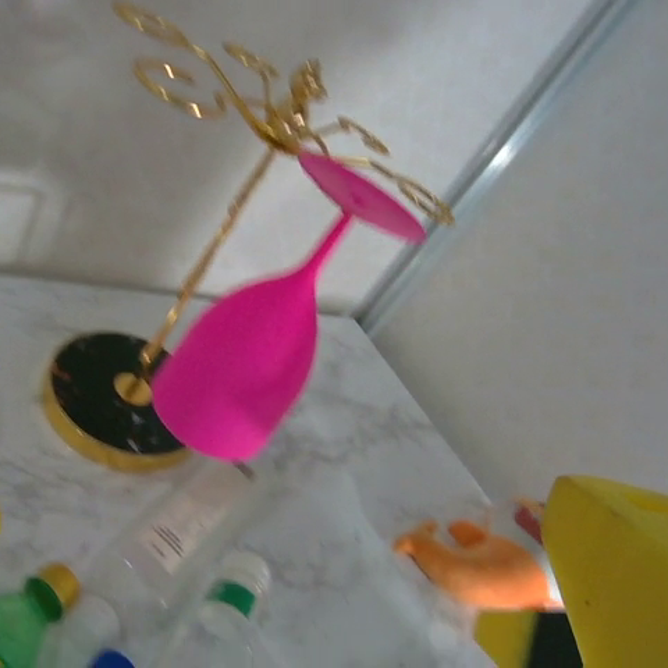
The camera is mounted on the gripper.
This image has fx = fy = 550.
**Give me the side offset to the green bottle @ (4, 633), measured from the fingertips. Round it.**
14 centimetres to the left

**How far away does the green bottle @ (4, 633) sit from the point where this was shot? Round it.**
roughly 28 centimetres

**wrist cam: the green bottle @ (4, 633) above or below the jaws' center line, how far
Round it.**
20 centimetres down

